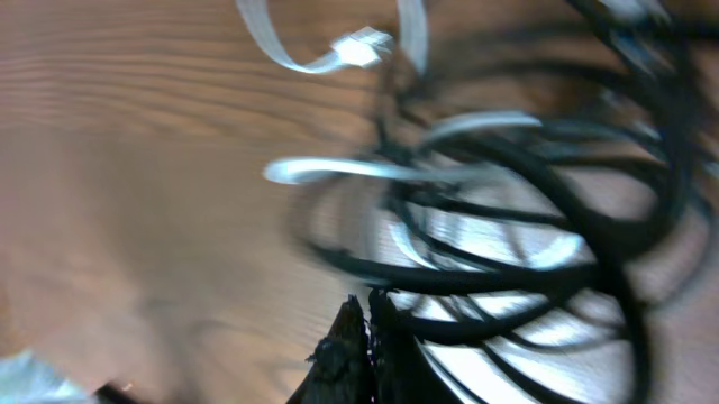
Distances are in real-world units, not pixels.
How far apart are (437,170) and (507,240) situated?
5.5cm

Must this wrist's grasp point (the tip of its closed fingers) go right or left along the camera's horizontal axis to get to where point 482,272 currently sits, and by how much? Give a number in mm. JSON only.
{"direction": "right", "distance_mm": 74}

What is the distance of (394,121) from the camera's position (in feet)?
0.71

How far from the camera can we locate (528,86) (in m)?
0.18

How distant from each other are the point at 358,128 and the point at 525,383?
0.19 meters

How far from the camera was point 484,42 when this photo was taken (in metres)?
0.18

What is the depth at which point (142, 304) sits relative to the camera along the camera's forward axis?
43.5 cm

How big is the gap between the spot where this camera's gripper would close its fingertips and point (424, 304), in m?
0.15

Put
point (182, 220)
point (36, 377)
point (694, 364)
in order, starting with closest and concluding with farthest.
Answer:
point (694, 364)
point (182, 220)
point (36, 377)

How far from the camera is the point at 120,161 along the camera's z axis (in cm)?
37.7

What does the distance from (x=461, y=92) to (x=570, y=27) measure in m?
0.06

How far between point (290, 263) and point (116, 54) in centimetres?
25.7

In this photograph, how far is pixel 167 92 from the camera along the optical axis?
314 mm

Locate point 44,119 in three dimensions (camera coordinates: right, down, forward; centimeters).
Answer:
(-38.0, -9.9, 44.0)

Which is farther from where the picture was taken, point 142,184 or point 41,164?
point 41,164

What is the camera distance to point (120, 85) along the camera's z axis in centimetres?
34.6

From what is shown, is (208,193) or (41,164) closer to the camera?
(208,193)

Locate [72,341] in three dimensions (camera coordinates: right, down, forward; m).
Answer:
(-0.459, 0.229, 0.584)

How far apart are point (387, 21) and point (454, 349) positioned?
8.10 inches

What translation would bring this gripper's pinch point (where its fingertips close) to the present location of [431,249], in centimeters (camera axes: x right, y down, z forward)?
(4.7, -0.4, 13.2)

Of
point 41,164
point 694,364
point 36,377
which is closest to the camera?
point 694,364

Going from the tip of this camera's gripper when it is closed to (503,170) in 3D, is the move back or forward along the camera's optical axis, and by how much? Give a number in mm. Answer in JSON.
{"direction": "forward", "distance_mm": 99}

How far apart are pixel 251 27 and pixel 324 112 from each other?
0.270 feet

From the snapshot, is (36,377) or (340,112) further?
(36,377)

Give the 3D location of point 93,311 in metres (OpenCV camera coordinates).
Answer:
(-0.373, 0.158, 0.513)

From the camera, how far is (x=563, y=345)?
201 millimetres

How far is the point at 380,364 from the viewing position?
67 mm
